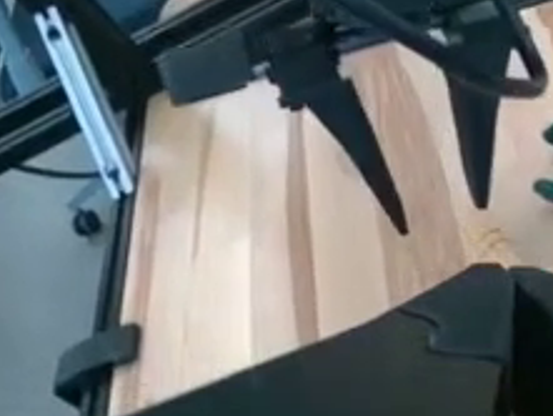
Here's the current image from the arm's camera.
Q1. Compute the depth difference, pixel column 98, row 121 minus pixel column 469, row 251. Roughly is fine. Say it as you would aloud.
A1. Twenty-two centimetres

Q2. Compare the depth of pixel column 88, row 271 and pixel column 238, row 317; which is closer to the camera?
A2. Pixel column 238, row 317

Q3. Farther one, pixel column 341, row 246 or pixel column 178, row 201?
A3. Pixel column 178, row 201

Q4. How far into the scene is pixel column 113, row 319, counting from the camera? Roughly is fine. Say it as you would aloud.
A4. Fifty-five centimetres

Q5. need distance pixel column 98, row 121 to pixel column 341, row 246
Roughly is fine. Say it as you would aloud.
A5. Twenty-five centimetres

